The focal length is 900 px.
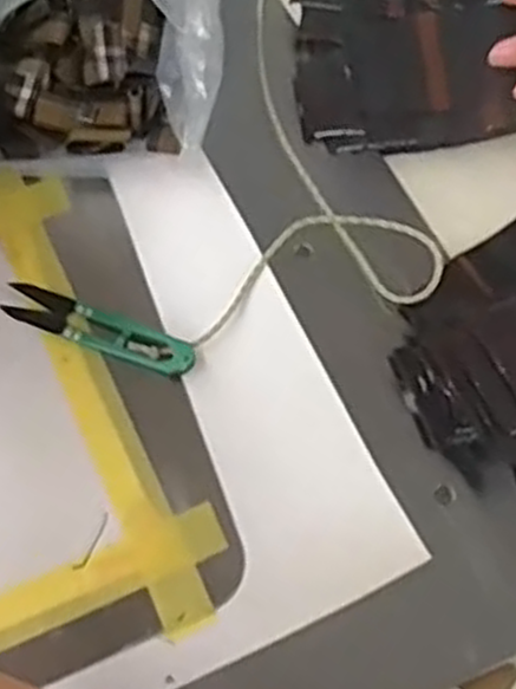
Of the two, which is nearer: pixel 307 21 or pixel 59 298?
pixel 59 298

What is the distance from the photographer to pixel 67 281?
1.561ft

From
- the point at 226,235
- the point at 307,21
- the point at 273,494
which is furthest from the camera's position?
the point at 307,21

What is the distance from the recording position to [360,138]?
21.08 inches

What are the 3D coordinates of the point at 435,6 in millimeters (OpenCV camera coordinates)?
(102, -199, 549)

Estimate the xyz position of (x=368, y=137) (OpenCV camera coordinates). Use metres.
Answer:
(0.062, -0.120, 0.535)

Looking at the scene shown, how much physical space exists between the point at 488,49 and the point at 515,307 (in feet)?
0.514

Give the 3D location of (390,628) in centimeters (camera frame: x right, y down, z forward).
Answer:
(5.8, 12.8, 42.0)

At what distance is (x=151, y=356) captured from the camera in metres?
0.457

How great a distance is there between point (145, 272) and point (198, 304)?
35mm

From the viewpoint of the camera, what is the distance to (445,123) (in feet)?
1.766

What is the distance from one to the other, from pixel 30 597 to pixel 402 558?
17.4 centimetres

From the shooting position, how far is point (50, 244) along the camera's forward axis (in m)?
0.485

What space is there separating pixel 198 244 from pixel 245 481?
13.3 cm

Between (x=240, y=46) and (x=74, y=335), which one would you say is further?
(x=240, y=46)

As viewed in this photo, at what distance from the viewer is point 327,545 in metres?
0.435

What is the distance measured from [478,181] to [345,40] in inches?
4.54

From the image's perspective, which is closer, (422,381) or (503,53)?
(422,381)

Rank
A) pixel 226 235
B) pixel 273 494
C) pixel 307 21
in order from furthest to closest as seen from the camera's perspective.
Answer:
pixel 307 21
pixel 226 235
pixel 273 494

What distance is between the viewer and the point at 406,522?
1.456 feet

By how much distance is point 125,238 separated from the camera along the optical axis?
0.496m

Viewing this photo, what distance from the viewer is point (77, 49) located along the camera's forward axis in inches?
20.25

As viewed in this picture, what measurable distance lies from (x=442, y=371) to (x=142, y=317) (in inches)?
6.04
